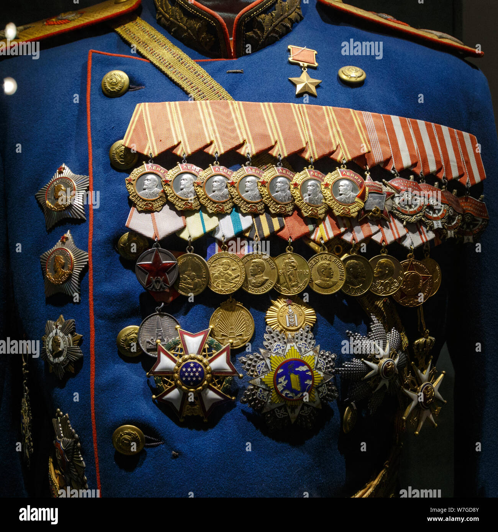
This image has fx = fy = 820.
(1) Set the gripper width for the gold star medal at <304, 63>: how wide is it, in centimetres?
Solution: My estimate is 2.7 centimetres.
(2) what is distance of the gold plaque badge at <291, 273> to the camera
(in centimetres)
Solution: Around 64.1 centimetres.
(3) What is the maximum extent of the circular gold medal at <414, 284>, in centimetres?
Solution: It measures roughly 3.8 centimetres.
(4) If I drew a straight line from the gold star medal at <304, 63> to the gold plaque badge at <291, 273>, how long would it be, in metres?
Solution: Around 0.187 metres.
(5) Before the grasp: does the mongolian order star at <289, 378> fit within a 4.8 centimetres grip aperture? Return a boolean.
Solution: false
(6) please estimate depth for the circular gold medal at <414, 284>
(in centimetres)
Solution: 67.9 centimetres.
